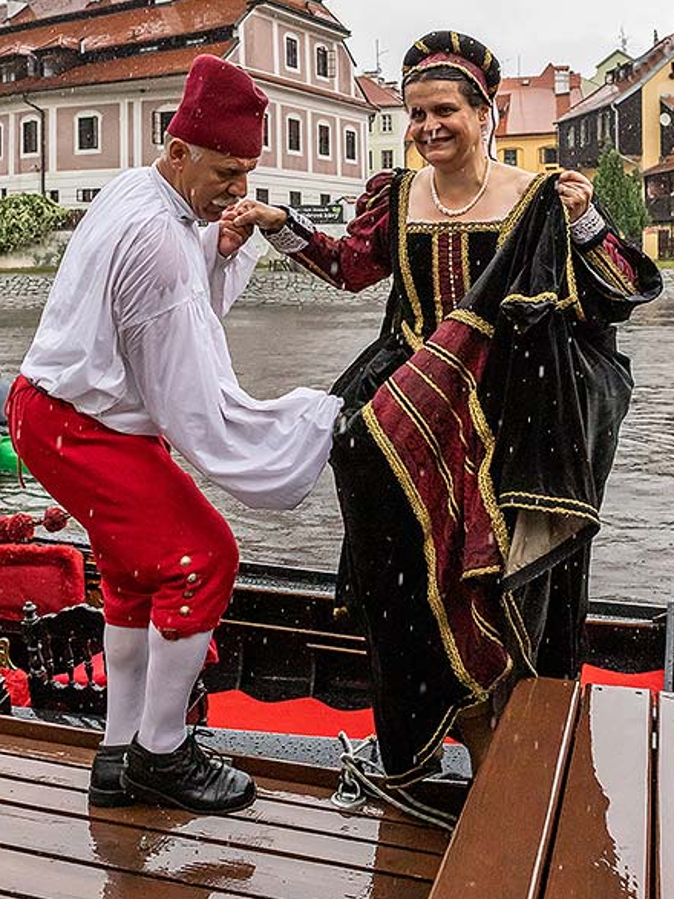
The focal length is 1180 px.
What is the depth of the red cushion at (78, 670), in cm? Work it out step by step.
Endpoints: (53, 676), (105, 676)
True size ~ 13.9 cm
Size in the image = 105 - 53 = 52 px
Distance from the camera = focal length * true size / size in the image = 1180 * 13.9 / 52 = 315.4 cm
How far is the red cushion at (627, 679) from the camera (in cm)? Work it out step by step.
Endpoints: (580, 676), (663, 682)
True size ~ 21.8 cm
Size in the image = sqrt((663 - 580)**2 + (682 - 676)**2) = 83 px
Distance from the camera = focal length * true size / size in the image = 1180 * 21.8 / 83 = 309.9 cm
